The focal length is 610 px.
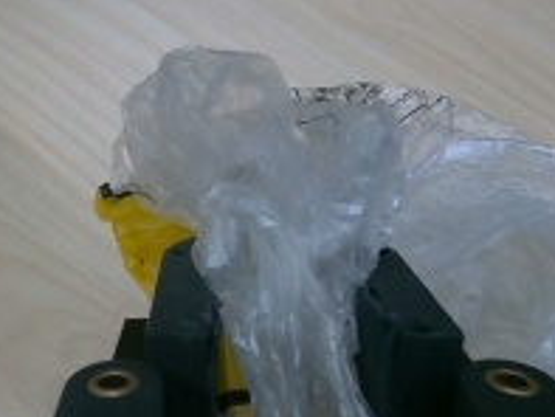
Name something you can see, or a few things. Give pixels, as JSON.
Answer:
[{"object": "crumpled clear plastic bag", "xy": [331, 232]}]

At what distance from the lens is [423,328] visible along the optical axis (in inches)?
3.05

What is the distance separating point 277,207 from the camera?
93 mm

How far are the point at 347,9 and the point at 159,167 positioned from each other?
6.25 inches

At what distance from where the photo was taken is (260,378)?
0.083 metres

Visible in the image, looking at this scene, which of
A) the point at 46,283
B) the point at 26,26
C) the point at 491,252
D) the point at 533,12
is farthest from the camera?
the point at 533,12

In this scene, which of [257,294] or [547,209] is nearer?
[257,294]

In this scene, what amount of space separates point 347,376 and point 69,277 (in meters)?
0.131

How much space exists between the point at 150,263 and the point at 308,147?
0.037 m

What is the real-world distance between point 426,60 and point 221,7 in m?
0.081

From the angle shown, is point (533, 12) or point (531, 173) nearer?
point (531, 173)

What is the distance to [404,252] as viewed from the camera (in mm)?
110

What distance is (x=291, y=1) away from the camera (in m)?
0.244

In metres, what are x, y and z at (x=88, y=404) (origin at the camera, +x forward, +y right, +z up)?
(0.064, -0.021, -0.021)

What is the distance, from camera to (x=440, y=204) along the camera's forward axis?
0.385 ft

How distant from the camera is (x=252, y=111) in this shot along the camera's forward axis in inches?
4.20

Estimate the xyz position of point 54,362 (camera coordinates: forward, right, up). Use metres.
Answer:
(0.178, -0.068, -0.047)

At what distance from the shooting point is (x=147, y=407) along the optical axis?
2.53 inches
